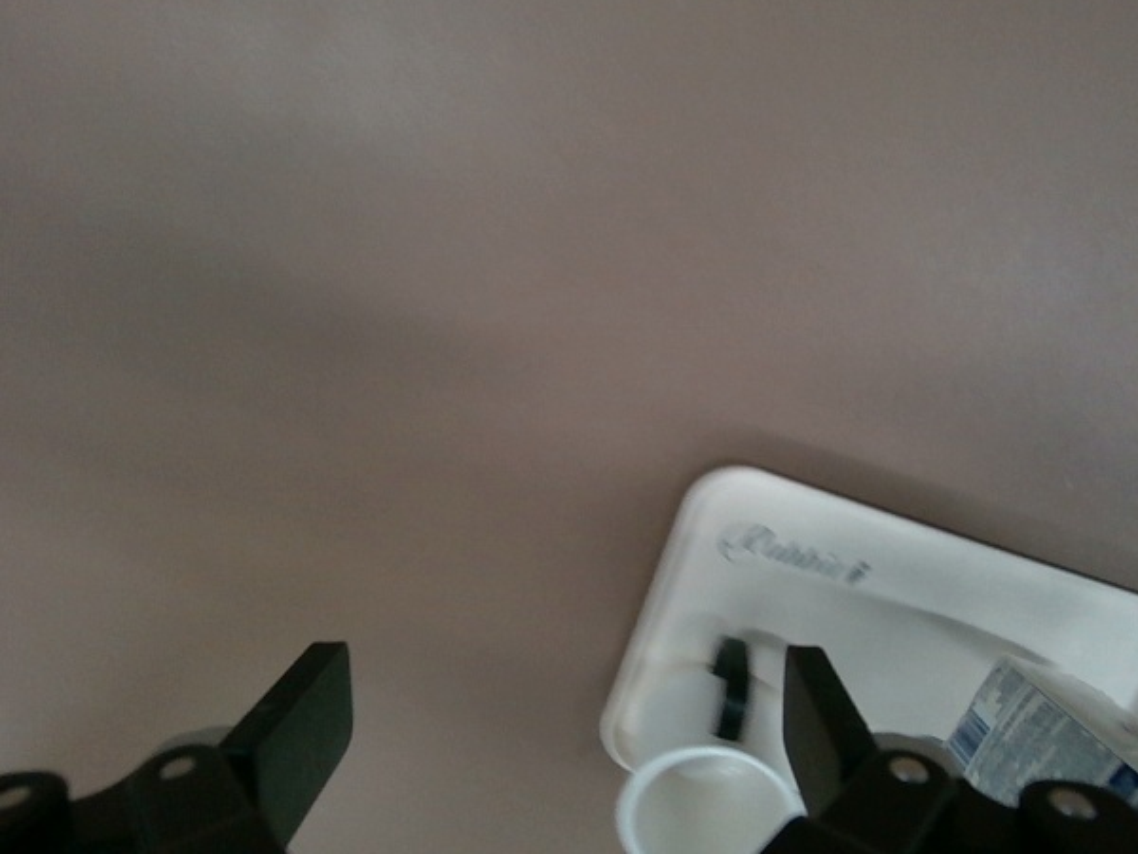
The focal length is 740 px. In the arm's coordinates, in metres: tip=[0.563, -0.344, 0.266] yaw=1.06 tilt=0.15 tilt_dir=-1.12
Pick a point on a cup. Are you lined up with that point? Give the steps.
Cup: at (697, 798)
Spot straight below the gripper: (634, 417)
Gap right in the picture ≈ 0.036 m
Gap up in the picture ≈ -0.219 m
Picture right, in the arm's axes = (cos(yaw), sin(yaw)) = (cos(1.06), sin(1.06)) = (0.489, 0.872)
Picture up, in the arm's axes = (-sin(yaw), cos(yaw)) = (-0.872, 0.489)
Move = gap right × picture right + gap up × picture up = 0.036 × (0.489, 0.872) + (-0.219) × (-0.872, 0.489) = (0.209, -0.076) m
Goal = tip + move = (0.563, -0.344) + (0.209, -0.076) = (0.772, -0.420) m
Distance to move = √(0.209² + (-0.076)²) = 0.222 m
Lined up (within 0.02 m)? 0.222 ≥ 0.02, so no
